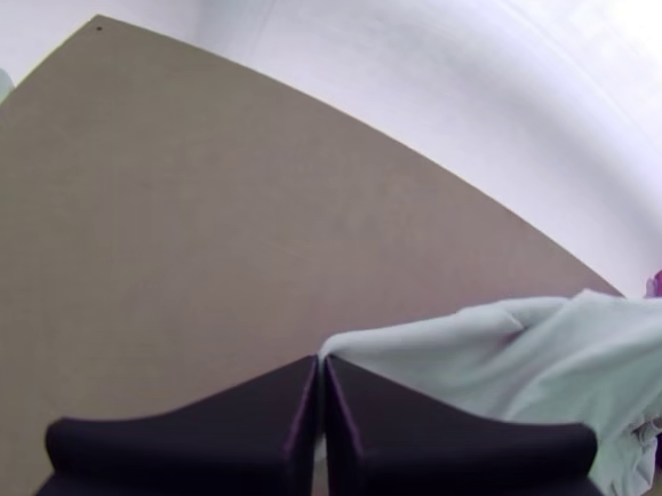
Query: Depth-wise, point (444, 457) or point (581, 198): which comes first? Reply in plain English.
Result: Of point (444, 457) and point (581, 198), the shallower in depth is point (444, 457).
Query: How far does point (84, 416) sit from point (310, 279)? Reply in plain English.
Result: The distance of point (310, 279) from point (84, 416) is about 0.205 m.
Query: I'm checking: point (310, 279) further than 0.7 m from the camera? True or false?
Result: false
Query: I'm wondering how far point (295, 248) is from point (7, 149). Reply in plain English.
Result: A string stretched from point (7, 149) to point (295, 248) would measure 0.276 m.
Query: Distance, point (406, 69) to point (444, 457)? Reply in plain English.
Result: Point (406, 69) and point (444, 457) are 0.474 m apart.
